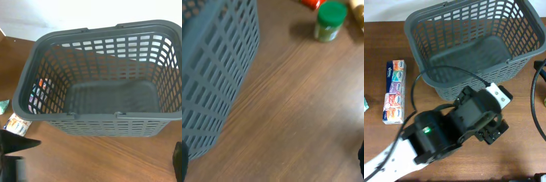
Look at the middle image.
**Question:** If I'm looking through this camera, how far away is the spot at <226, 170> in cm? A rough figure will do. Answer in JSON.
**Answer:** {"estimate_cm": 38}

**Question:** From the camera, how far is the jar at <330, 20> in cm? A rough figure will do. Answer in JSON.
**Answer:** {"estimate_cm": 38}

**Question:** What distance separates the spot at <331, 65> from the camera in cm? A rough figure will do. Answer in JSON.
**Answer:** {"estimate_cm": 43}

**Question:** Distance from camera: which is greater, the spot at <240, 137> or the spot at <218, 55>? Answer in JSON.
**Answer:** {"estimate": "spot at <240, 137>"}

